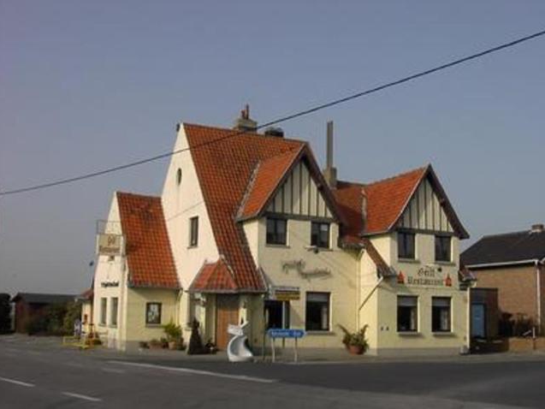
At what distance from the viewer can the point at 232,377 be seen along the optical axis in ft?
73.0

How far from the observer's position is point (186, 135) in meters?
39.3

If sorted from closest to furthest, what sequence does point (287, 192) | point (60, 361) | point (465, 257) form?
point (60, 361)
point (287, 192)
point (465, 257)

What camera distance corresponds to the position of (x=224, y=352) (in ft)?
114

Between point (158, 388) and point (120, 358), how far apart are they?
1291 cm

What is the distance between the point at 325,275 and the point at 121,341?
9708 mm

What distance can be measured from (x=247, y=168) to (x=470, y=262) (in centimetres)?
2149

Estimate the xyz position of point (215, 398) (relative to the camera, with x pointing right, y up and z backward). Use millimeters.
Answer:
(-1139, -3852, -16468)

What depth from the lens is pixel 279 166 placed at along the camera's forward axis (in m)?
37.2

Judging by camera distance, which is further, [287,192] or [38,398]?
[287,192]

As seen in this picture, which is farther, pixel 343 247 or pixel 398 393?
pixel 343 247

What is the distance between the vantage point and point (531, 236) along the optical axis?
52.0 metres

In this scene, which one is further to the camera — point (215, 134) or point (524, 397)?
point (215, 134)

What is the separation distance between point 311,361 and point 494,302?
16723mm

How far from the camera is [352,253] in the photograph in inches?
1483

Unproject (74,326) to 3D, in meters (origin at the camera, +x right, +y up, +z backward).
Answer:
(-11.85, -7.28, -49.46)

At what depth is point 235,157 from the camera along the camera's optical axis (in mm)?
39718

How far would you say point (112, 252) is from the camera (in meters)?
38.1

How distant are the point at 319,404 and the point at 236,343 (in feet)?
51.4

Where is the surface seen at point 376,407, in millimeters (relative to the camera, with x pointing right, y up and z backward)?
(1943, -3815, -15556)

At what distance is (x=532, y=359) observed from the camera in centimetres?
3376

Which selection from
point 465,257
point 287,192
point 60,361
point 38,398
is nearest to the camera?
point 38,398

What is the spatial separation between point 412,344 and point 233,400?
2219cm
